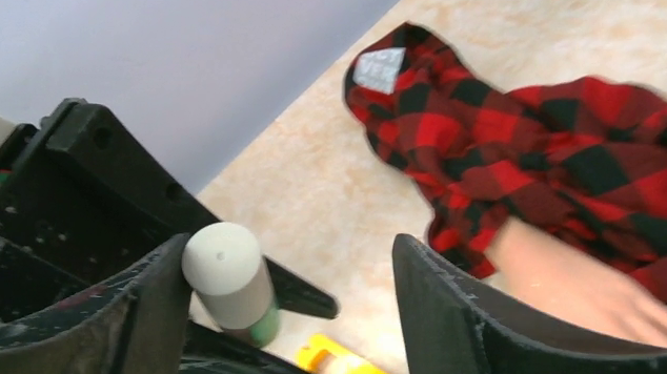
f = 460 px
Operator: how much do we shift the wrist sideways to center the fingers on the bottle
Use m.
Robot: The side offset from the fingertips to the bottle works out to 0.019 meters to the left.
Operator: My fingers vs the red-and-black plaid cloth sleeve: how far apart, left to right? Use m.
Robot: The left/right gap between the gripper fingers and the red-and-black plaid cloth sleeve measures 0.220 meters to the right.
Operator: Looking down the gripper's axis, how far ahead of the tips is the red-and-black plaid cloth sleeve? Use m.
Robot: Depth-wise, along the approach, the red-and-black plaid cloth sleeve lies in front of the fingers by 0.169 meters.
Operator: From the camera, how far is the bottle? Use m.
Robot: The bottle sits 0.128 meters from the camera.
